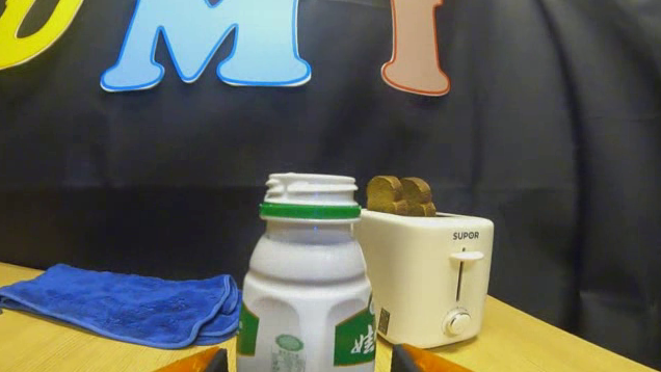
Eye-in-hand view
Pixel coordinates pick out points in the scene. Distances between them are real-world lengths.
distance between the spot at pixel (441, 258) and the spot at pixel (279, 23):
470 mm.
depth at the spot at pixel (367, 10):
530 mm.
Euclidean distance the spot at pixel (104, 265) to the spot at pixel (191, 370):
464 mm.
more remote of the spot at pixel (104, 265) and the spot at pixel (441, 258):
The spot at pixel (104, 265).
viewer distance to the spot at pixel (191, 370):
109 mm.
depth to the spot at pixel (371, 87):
527 mm.
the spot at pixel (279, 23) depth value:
489 mm.
